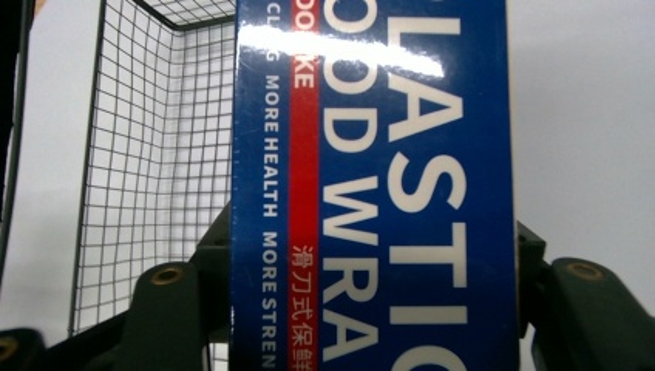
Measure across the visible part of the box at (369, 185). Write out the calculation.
Actual size ~ 4.7 cm
Endpoints: (232, 185), (512, 185)
Apparent size = 512 - 232 = 280 px
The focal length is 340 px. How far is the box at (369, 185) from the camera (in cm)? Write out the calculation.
Depth = focal length * actual size / apparent size = 340 * 4.7 / 280 = 5.7 cm
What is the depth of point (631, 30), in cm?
20.2
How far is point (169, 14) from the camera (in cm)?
30.9
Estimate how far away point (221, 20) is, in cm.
28.8
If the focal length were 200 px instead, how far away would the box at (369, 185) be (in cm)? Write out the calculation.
Depth = focal length * actual size / apparent size = 200 * 4.7 / 280 = 3.4 cm
